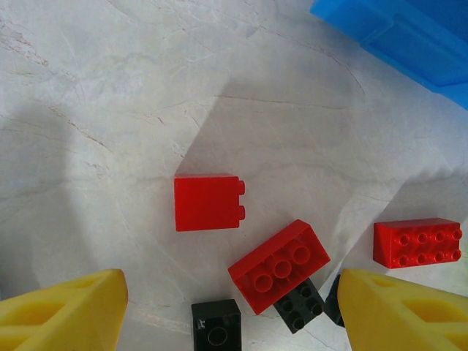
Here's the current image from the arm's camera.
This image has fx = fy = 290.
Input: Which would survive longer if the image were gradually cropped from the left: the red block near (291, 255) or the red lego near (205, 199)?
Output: the red block
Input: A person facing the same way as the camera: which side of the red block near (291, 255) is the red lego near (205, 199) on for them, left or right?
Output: left
